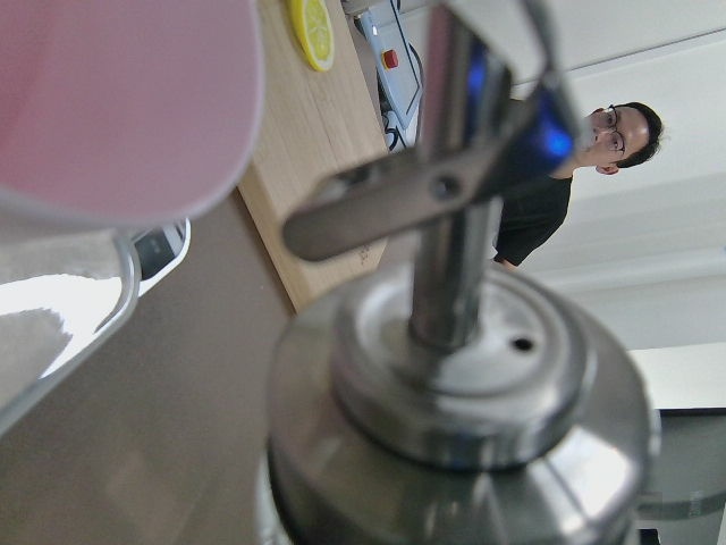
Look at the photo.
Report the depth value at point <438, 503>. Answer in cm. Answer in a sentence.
Point <438, 503> has a depth from the camera of 11.1 centimetres.
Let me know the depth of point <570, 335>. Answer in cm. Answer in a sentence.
Measured from the camera, point <570, 335> is 13.6 centimetres away.
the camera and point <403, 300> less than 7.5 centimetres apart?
no
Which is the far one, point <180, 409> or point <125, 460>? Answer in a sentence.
Of point <180, 409> and point <125, 460>, the one with the larger depth is point <180, 409>.
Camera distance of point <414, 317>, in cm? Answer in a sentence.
The z-distance from the camera to point <414, 317> is 13.4 centimetres.
